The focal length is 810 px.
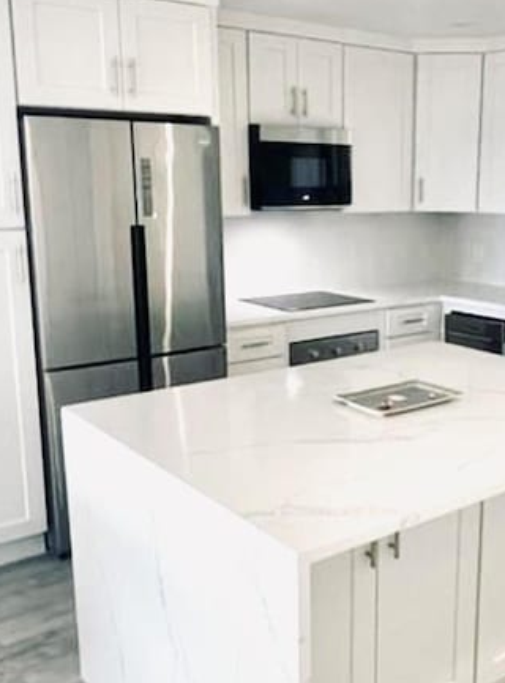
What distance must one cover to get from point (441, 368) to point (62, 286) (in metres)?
1.53

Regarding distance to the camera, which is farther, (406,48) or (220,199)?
(406,48)

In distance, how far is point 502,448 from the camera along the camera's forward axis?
2.01 m

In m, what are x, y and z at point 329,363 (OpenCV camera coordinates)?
(0.29, 0.08, 2.98)

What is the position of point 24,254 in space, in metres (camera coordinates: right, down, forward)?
(-0.87, -0.33, 3.25)

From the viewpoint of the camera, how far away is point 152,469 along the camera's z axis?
1.96 meters

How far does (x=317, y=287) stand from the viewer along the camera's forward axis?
192 inches

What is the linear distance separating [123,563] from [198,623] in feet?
1.28

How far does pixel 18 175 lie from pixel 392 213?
2605 millimetres

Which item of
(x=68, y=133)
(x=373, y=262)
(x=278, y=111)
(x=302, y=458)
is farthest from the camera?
(x=373, y=262)

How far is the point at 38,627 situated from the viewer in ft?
9.80

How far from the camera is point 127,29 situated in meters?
3.36

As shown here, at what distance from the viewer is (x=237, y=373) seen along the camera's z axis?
3924 mm

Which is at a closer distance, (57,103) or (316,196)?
(57,103)

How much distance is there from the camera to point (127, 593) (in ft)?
7.30

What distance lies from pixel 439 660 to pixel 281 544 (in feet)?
2.95

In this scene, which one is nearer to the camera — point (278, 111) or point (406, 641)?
point (406, 641)

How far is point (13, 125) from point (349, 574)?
7.15 ft

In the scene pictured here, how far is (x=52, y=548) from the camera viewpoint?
3537 millimetres

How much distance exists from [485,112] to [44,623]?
3526 mm

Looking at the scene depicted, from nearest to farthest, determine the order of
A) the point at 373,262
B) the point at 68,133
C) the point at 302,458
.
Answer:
the point at 302,458 → the point at 68,133 → the point at 373,262

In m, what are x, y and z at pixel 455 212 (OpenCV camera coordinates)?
(1.25, -0.79, 4.85)

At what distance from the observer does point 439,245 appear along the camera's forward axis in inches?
211
